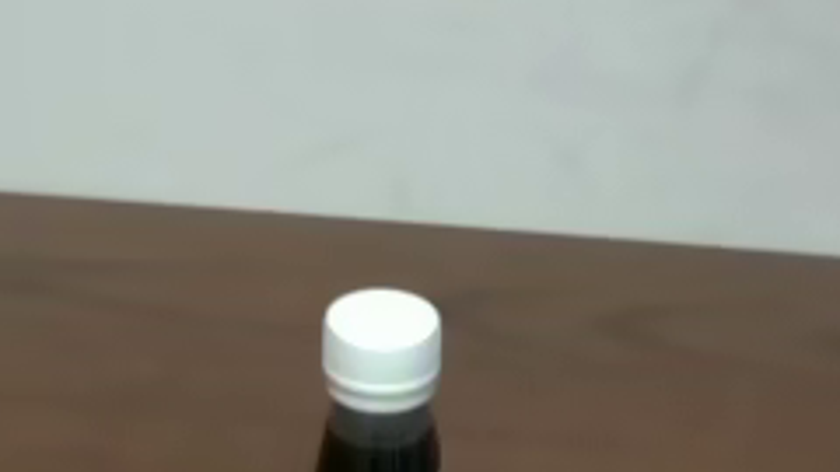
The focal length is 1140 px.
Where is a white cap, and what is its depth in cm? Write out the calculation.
Pixel: (383, 323)
Opposite edges: (381, 291), (381, 410)
Size in pixels = 410 − 291 = 119 px
Physical size ≈ 3.0 cm
Depth = focal length × physical size / size in pixels = 1140 × 3.0 / 119 = 28.7 cm
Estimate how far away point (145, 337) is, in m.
0.489
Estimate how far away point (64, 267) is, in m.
0.538
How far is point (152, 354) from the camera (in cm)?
47.8
